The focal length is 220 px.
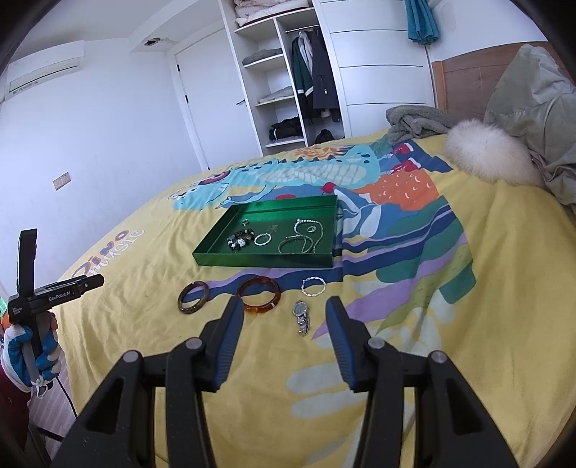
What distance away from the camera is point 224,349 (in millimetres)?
78

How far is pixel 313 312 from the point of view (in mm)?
313

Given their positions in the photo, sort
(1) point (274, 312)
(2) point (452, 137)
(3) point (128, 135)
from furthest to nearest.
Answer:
(3) point (128, 135) > (2) point (452, 137) > (1) point (274, 312)

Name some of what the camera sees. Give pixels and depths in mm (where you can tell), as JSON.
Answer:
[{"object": "shallow green rectangular tray", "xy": [252, 260], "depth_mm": 418}, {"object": "small silver wristwatch", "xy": [301, 317], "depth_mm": 309}, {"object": "thin silver chain bracelet", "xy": [313, 286]}, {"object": "amber-orange translucent bangle", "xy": [260, 294]}]

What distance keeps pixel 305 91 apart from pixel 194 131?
159.4 centimetres

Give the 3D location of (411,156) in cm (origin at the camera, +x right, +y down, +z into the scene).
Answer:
(41.2, -28.1, 59.8)

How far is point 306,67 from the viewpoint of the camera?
1.318m

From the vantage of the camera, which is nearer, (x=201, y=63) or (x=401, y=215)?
(x=401, y=215)

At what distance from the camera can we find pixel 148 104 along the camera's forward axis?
172.6cm

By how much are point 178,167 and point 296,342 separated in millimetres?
2606

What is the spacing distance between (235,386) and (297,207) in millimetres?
445

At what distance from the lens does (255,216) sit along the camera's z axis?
1.951 ft

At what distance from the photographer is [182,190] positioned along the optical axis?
110.4 centimetres

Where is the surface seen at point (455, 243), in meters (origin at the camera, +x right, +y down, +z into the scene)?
(0.256, 0.001, 0.259)

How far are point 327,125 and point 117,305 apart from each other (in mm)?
1939

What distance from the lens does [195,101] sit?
211.0 cm

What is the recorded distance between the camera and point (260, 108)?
1.669m

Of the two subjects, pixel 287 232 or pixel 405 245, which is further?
pixel 287 232
